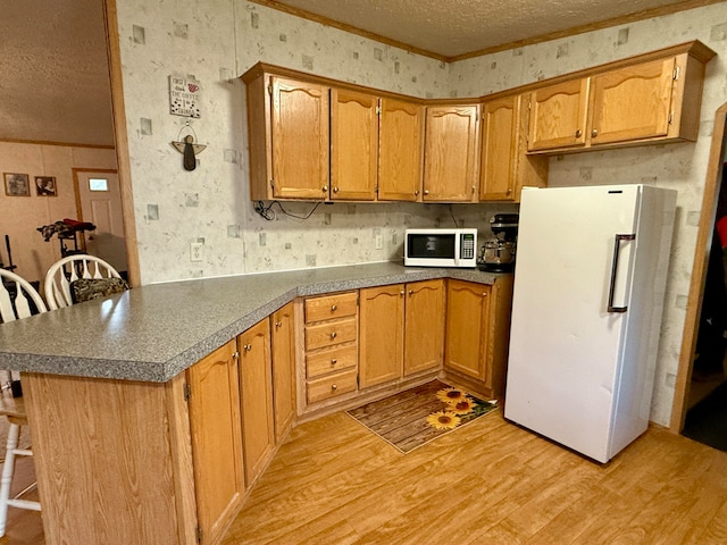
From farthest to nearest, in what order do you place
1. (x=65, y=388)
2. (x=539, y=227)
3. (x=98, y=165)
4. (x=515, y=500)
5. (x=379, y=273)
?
(x=98, y=165)
(x=379, y=273)
(x=539, y=227)
(x=515, y=500)
(x=65, y=388)

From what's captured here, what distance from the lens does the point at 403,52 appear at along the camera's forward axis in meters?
3.20

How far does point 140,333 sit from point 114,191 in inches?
271

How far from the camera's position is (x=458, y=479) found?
6.59 ft

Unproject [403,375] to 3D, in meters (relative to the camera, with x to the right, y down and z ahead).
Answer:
(0.30, 0.77, 2.91)

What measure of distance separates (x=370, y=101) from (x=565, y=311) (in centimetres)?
185

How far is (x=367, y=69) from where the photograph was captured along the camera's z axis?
3.03 metres

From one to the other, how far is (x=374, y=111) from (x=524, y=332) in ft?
5.89

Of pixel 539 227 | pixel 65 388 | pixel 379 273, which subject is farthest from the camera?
pixel 379 273

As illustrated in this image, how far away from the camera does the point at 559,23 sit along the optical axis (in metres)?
2.66

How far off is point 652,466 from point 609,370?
2.11 feet

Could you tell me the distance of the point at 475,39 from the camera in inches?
118

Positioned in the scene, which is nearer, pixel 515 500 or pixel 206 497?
pixel 206 497

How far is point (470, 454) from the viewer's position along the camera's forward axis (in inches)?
87.3

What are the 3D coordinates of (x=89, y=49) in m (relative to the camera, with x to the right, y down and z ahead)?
(-2.14, -1.74, 3.02)

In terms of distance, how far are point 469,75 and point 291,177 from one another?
6.58ft

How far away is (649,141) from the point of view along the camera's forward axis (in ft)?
7.16

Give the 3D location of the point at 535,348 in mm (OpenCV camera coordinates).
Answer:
(1048, 460, 2355)

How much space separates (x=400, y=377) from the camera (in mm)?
2895

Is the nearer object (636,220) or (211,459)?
(211,459)

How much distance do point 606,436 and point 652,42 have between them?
7.75 feet

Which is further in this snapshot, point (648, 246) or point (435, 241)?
point (435, 241)

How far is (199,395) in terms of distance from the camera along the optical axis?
1.36m
